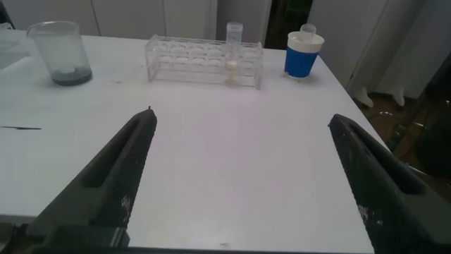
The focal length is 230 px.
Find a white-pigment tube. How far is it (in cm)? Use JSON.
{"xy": [234, 51], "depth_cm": 46.5}
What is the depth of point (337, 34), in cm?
144.8
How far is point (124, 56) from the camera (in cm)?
57.5
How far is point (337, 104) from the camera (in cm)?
46.3
